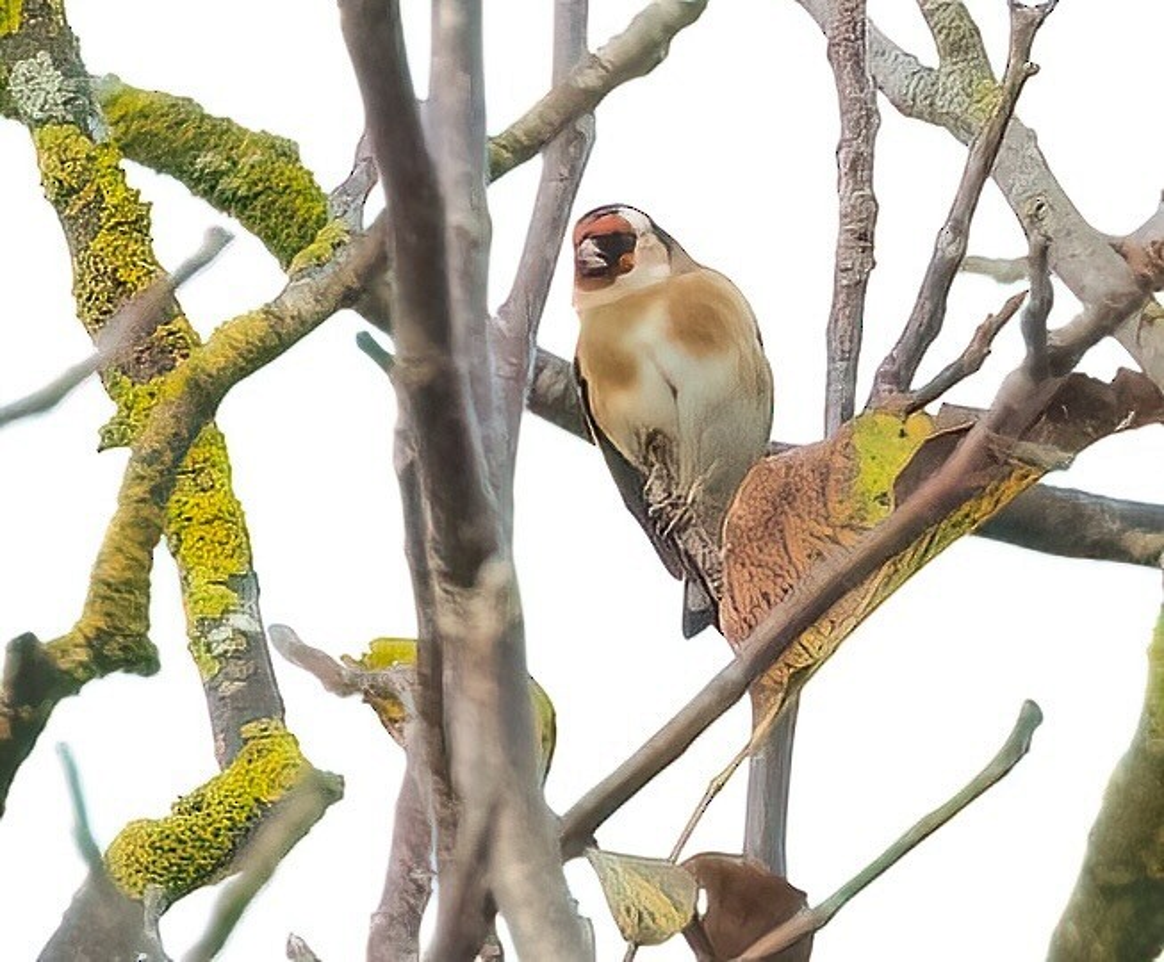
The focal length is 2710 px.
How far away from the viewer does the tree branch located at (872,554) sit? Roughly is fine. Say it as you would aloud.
Sixty-seven centimetres
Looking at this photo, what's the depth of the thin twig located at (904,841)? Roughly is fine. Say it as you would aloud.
Seventy centimetres
